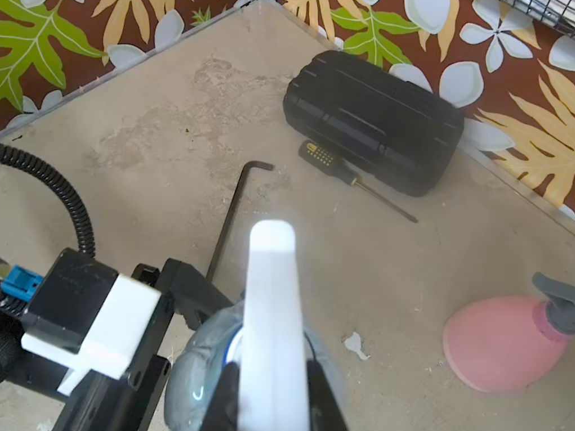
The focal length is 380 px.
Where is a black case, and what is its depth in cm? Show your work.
Pixel: (377, 120)
Endpoints: (294, 77), (448, 160)
Size in pixels = √((448 − 294)² + (160 − 77)²) = 175 px
Physical size ≈ 24.2 cm
Depth = focal length × physical size / size in pixels = 380 × 24.2 / 175 = 52.5 cm
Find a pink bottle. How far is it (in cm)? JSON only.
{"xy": [508, 336], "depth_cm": 34.9}
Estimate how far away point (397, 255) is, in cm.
50.2
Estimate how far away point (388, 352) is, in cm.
44.1
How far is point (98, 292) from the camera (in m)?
0.158
